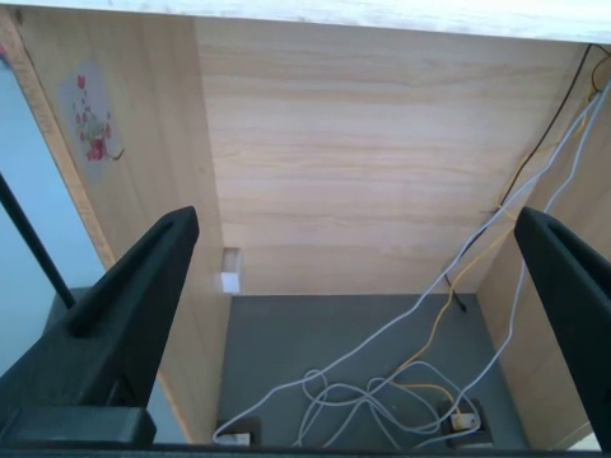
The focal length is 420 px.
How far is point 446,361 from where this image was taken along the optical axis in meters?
1.158

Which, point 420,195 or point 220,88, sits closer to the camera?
point 220,88

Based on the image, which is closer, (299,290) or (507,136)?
(507,136)

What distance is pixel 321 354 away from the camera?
1158mm

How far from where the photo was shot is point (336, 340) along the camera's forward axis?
1.185 meters

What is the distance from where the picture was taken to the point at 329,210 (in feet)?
3.410

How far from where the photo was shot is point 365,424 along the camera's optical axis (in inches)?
41.17

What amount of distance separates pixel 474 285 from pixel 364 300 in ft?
1.115

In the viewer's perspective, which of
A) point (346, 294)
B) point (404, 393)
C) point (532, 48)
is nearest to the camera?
point (532, 48)

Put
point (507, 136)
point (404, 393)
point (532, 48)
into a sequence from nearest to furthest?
point (532, 48)
point (507, 136)
point (404, 393)

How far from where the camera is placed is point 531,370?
103.3cm

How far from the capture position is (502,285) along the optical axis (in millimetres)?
1161

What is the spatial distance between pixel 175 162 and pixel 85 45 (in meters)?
0.277

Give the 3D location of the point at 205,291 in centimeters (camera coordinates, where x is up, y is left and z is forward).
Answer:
(-12.8, 20.0, 86.9)

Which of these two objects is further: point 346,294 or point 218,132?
point 346,294

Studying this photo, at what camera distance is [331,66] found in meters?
0.792

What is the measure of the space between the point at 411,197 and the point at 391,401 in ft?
1.715

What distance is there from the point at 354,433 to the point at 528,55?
91.2 cm

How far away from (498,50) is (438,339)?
2.524 feet

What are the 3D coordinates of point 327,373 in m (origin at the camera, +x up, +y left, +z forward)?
(-0.384, -0.059, 1.125)

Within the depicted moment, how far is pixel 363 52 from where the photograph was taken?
776 mm

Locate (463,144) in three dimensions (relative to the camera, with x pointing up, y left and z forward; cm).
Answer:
(18.3, -34.5, 92.2)

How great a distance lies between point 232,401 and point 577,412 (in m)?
0.787
